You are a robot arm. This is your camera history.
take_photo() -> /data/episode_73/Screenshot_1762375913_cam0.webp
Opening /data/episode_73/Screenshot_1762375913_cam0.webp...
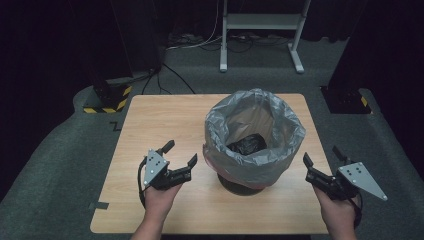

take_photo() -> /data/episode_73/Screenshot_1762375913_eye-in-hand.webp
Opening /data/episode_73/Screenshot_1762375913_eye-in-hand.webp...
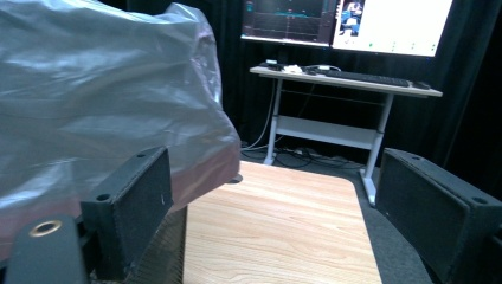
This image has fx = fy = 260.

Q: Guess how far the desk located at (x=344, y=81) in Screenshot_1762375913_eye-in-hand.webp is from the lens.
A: 4.5 feet
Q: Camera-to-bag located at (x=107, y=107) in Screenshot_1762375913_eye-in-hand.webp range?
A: 0.3 feet
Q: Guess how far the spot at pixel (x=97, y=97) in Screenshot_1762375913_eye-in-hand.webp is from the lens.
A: 0.3 feet
